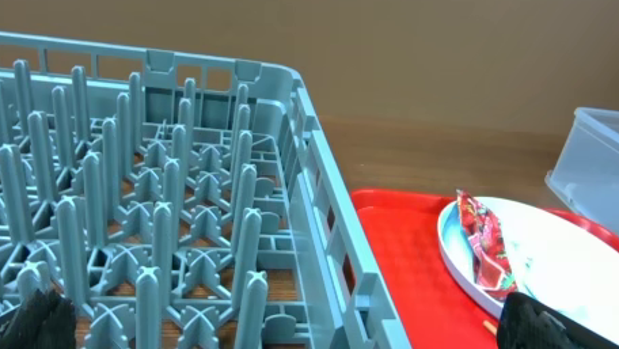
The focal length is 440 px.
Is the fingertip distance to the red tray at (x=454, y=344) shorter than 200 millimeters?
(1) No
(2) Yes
1
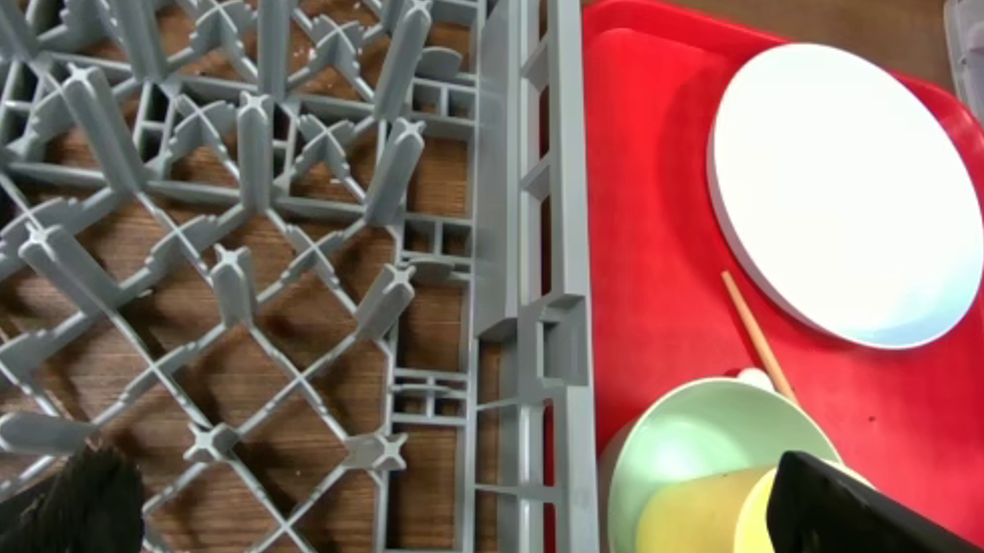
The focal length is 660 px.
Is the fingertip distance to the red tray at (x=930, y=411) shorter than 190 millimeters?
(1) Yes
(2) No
2
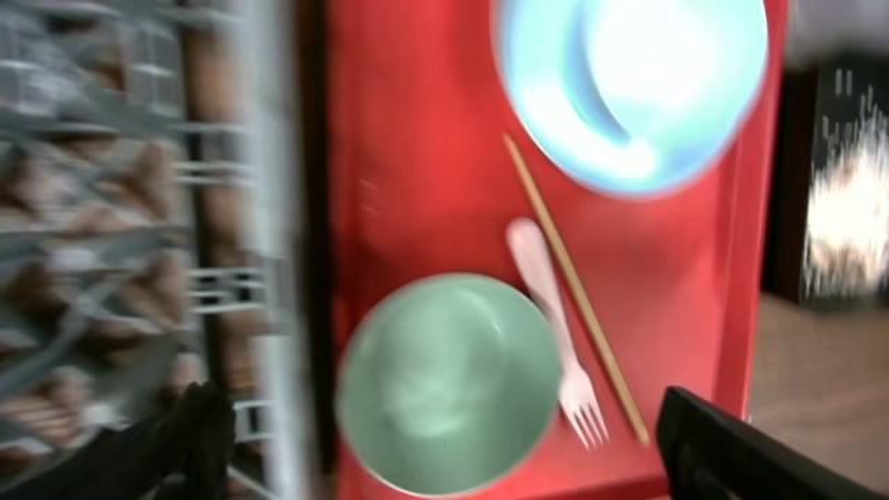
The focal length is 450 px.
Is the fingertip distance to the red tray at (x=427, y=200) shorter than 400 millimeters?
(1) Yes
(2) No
1
